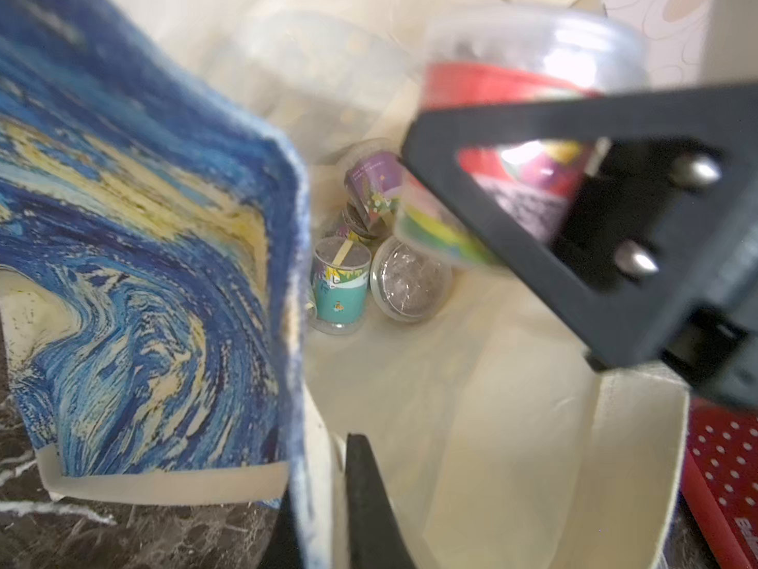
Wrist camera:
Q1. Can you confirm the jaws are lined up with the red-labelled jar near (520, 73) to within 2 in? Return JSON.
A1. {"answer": false}

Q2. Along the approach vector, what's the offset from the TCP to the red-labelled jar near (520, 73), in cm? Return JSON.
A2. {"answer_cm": 3.8}

